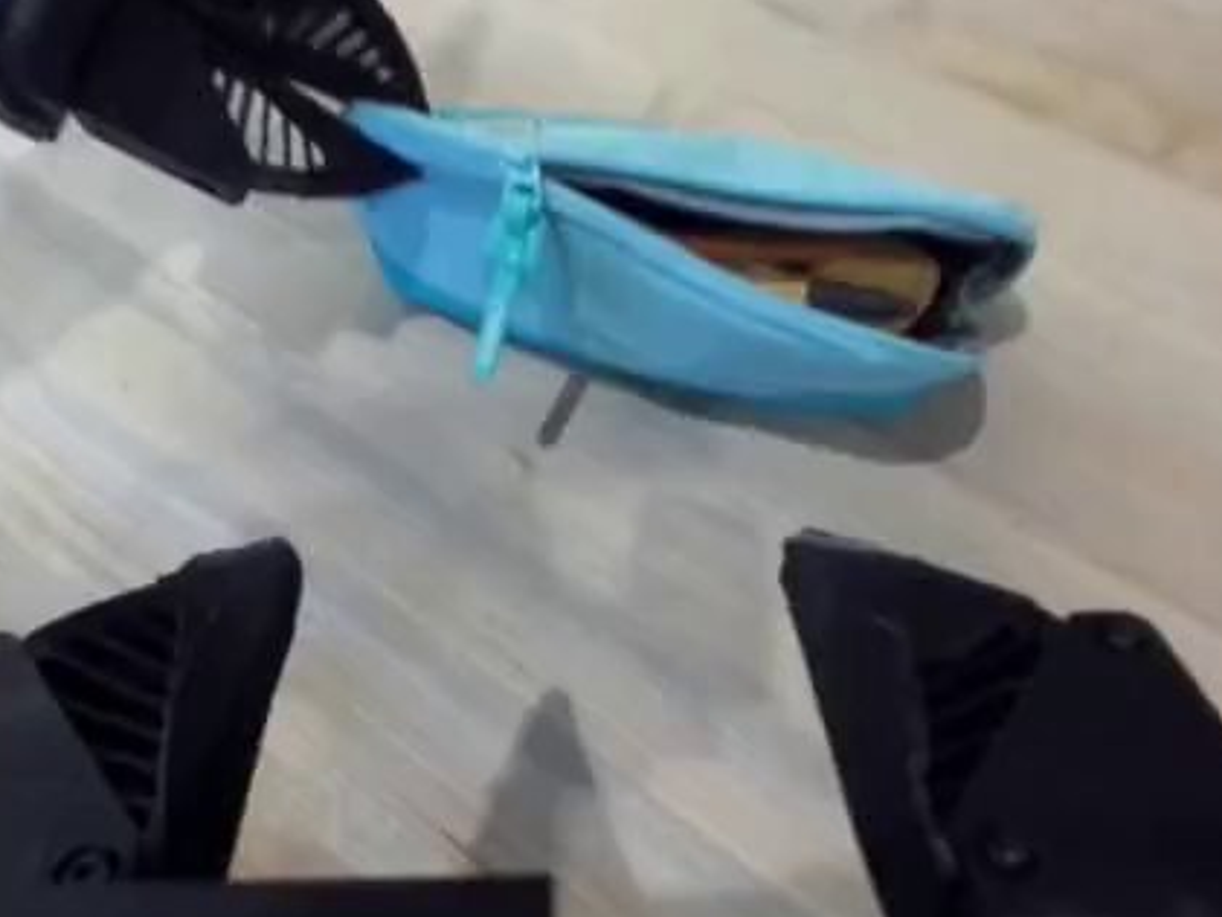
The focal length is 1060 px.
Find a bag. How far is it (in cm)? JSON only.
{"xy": [576, 230], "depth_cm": 32.5}
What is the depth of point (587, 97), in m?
0.434
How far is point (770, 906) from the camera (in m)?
0.338
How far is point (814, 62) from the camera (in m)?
0.417
